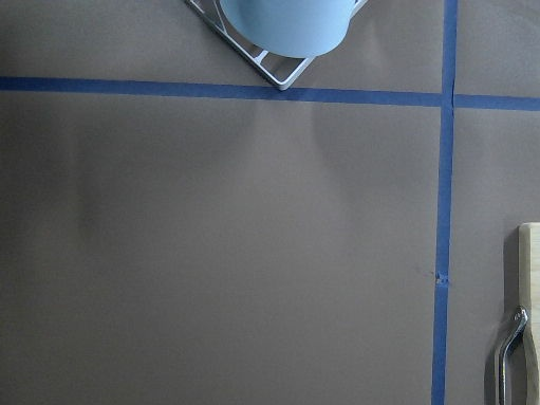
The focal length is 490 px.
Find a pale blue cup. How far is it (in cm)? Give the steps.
Position in the image: (298, 29)
Opposite edges: (236, 29), (347, 29)
Span in pixels = 347 - 236 = 111 px
Real span: about 5.9 cm
Depth = focal length * real span / span in pixels = 490 * 5.9 / 111 = 26.0 cm
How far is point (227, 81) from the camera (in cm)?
35.9
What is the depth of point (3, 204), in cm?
35.2
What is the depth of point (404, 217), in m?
0.366
